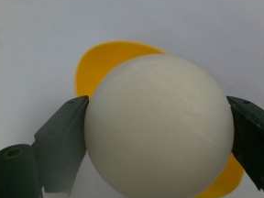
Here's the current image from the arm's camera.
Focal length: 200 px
Relative to the camera, the smooth cream-white ball at (x=159, y=128) sits at a depth of 0.071 metres.
Between the spot at (x=139, y=19) and the spot at (x=237, y=137), the more distant from the lens is the spot at (x=139, y=19).
The distance between the lens and the spot at (x=115, y=193) is 0.170 metres.
The nearer to the camera, of the spot at (x=24, y=131) and the spot at (x=46, y=154), is the spot at (x=46, y=154).
The picture puts the spot at (x=209, y=59) at a depth of 0.188 metres.
